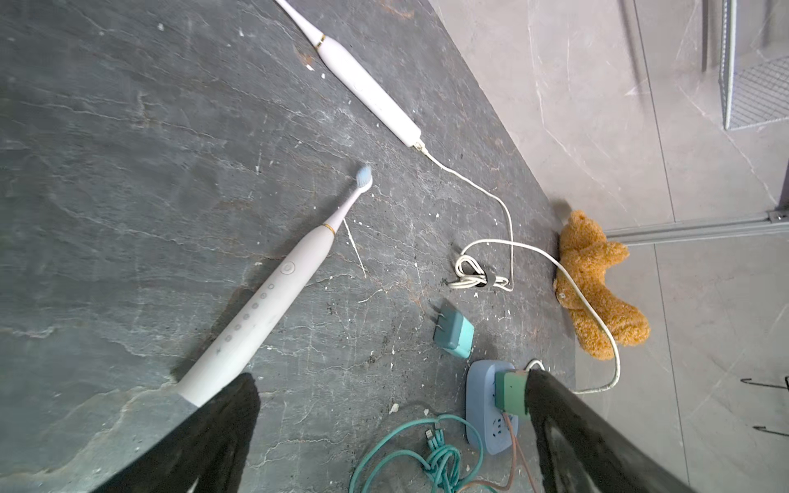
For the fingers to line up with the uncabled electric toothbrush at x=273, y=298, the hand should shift 83 millimetres left.
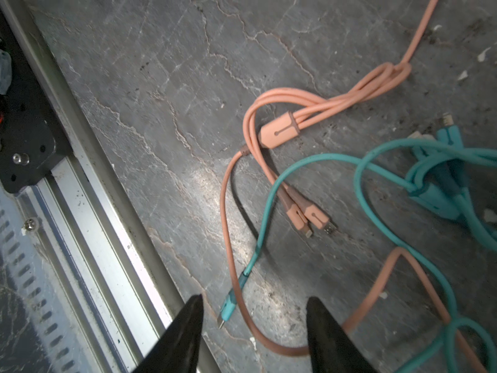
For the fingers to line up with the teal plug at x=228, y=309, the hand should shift 20 millimetres left.
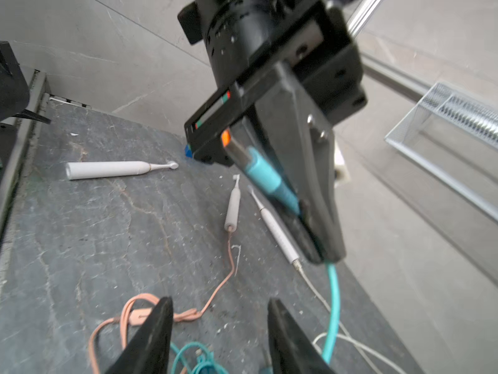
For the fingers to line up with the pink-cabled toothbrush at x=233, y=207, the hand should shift 18 millimetres right.
